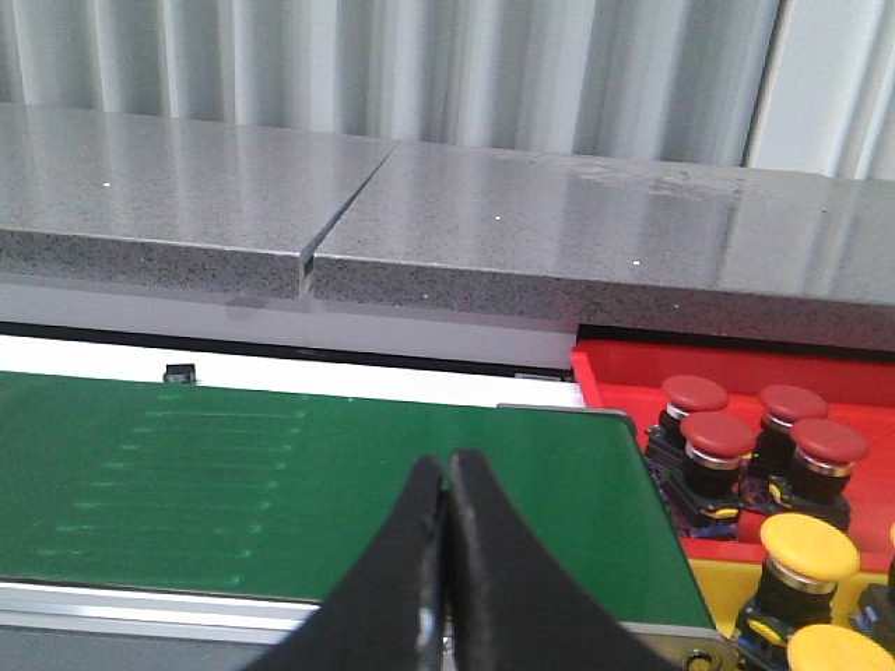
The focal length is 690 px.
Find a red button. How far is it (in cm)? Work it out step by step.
Pixel: (828, 441)
Opposite edges: (796, 441), (866, 441)
Size in pixels = 866 - 796 = 70 px
Real size ≈ 3.6 cm
Distance = focal length · real size / size in pixels = 690 · 3.6 / 70 = 35.5 cm
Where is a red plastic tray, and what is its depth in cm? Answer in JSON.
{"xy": [620, 373], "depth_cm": 56.4}
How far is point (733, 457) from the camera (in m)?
0.36
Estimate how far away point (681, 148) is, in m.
1.05
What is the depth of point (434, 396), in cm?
53.5
